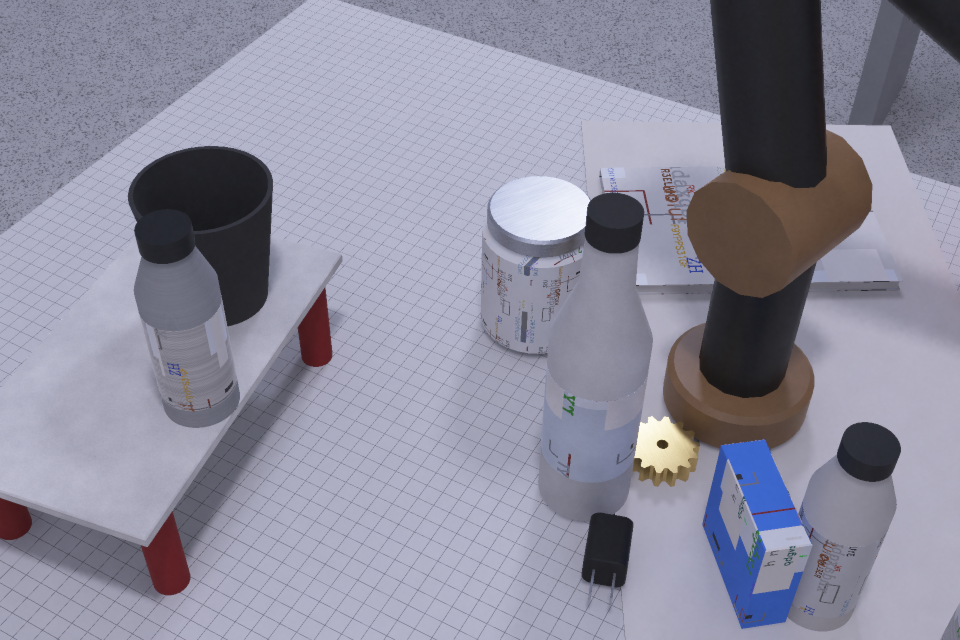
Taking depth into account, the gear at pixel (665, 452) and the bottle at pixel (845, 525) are 16.7 centimetres apart.
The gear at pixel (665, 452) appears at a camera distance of 78.5 centimetres.
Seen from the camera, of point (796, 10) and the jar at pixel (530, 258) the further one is the jar at pixel (530, 258).
